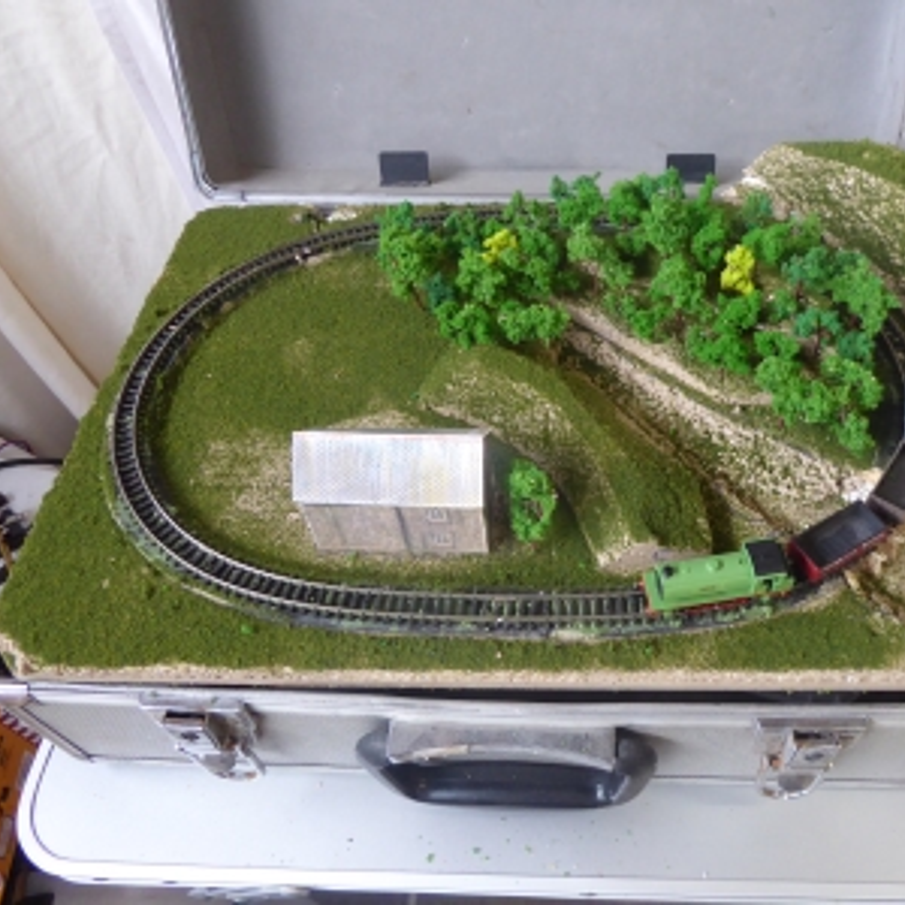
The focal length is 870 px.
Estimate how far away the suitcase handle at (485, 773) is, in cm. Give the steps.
Endpoints: (357, 756), (656, 765)
Actual size: about 11.9 cm
Size in pixels = sqrt((656 - 357)^2 + (765 - 756)^2) = 299 px
Depth = focal length * actual size / size in pixels = 870 * 11.9 / 299 = 34.6 cm
